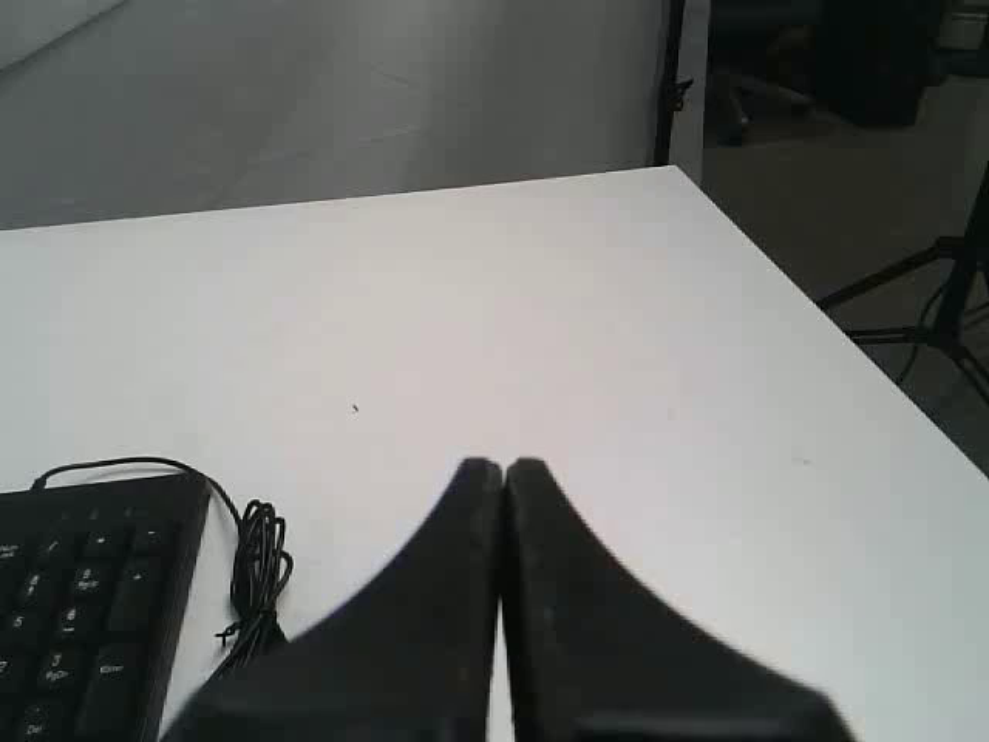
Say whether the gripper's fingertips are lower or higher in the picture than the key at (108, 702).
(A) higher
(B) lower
(A)
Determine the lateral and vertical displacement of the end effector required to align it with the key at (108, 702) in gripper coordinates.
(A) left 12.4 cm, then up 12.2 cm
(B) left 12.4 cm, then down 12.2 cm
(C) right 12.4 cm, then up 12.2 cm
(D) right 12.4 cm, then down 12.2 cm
(B)
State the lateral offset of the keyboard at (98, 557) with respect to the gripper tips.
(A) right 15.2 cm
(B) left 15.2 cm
(B)
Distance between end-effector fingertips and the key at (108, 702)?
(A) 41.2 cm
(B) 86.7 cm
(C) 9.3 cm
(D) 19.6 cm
(D)
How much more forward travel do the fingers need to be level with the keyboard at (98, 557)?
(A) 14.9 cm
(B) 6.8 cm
(A)
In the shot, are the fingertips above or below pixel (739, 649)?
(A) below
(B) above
(B)
